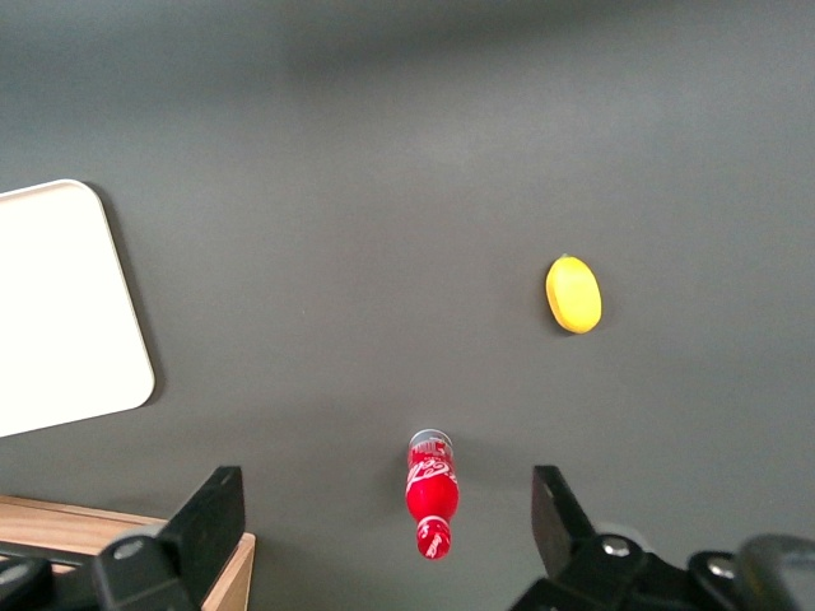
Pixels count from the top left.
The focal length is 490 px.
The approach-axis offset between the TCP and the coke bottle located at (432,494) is 28.3 cm.
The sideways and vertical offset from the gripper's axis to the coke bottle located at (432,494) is 2.6 cm right and 15.9 cm down.
